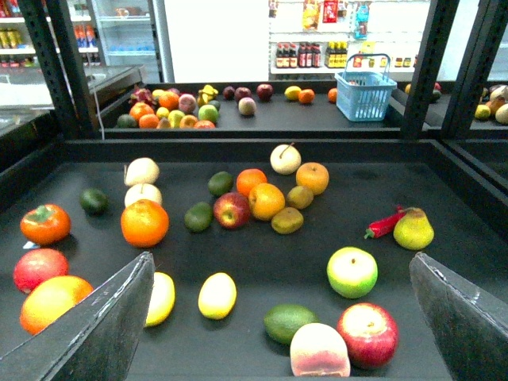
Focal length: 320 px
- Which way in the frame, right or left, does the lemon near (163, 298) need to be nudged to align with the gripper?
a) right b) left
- a
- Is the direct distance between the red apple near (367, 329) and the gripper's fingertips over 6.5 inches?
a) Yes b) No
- a
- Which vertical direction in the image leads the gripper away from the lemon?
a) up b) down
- a
